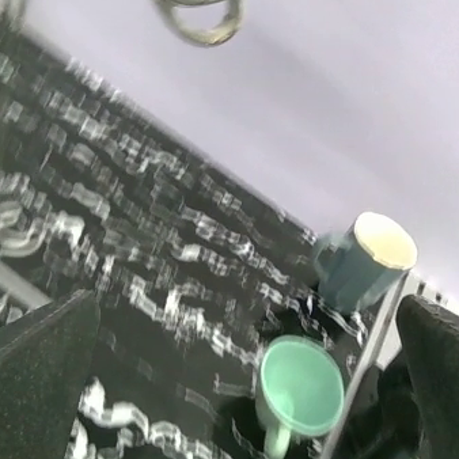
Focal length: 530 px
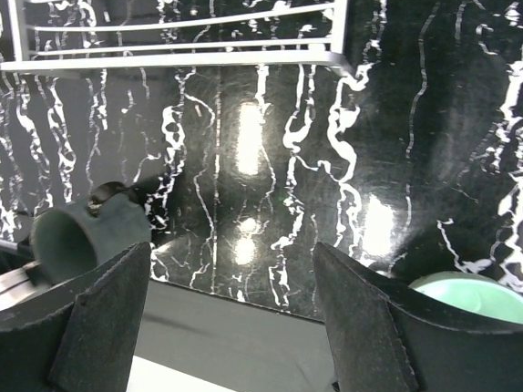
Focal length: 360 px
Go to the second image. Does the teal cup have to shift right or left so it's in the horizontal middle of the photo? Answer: right
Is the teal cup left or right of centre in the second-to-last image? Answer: right
